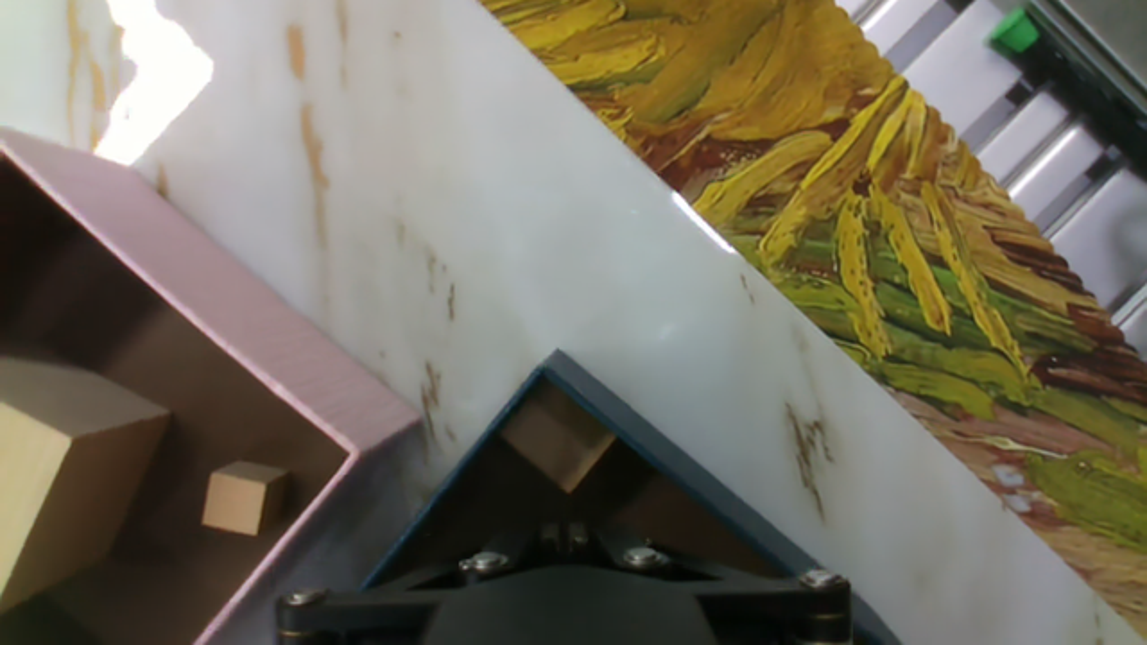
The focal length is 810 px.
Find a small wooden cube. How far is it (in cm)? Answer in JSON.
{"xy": [248, 484], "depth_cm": 27.7}
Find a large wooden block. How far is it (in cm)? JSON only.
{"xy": [81, 429], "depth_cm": 25.0}
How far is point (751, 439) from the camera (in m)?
0.293
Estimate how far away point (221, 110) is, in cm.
29.7
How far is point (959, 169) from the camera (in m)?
0.287
